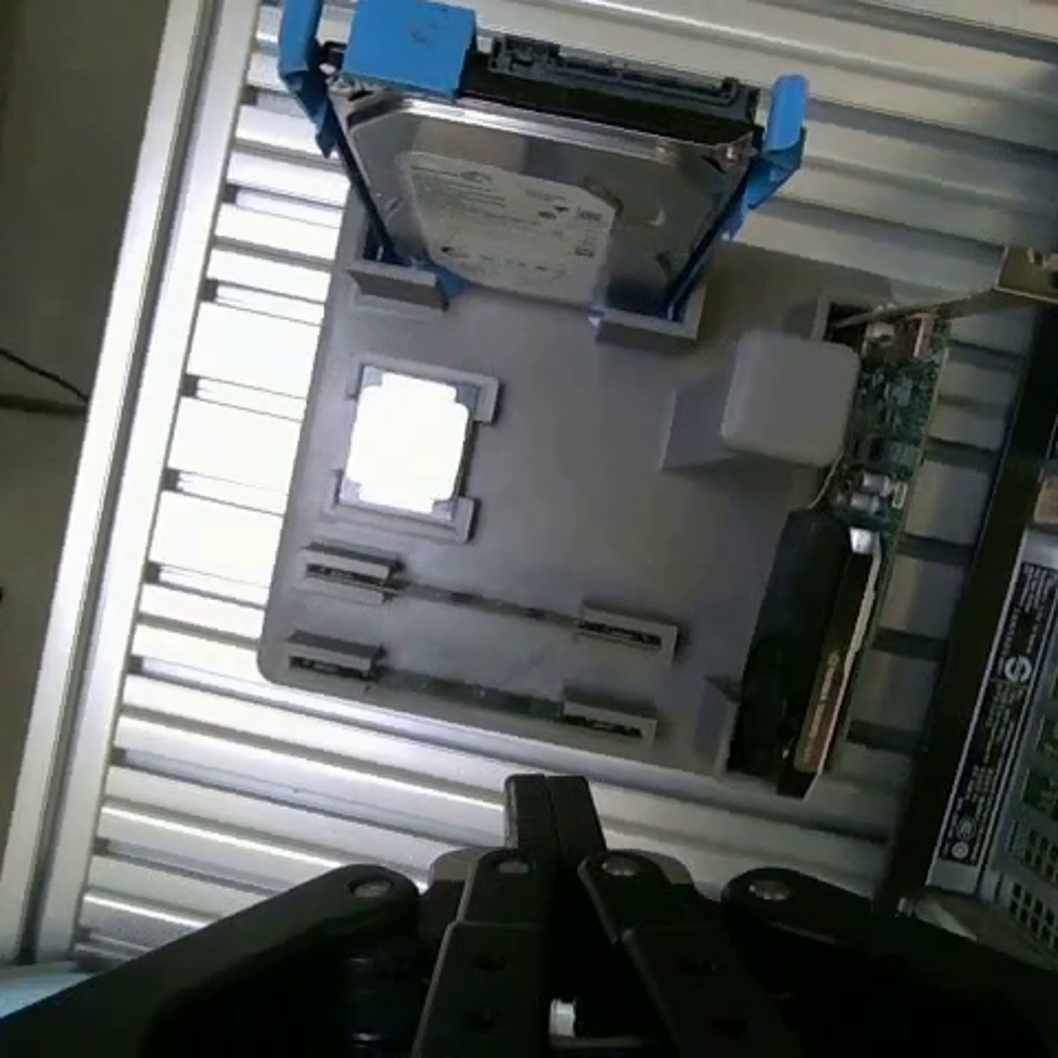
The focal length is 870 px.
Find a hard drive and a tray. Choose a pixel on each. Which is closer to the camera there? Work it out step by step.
Hard drive: at (527, 199), depth ≈ 23.5 cm
Tray: at (616, 483), depth ≈ 34.3 cm
Comparison: 23.5 < 34.3
Answer: hard drive
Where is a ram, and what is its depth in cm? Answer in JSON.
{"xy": [472, 691], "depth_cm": 34.9}
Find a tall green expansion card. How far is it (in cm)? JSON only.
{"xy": [858, 530], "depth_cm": 27.4}
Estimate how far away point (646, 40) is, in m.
0.344
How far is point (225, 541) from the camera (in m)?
0.360
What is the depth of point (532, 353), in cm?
34.2
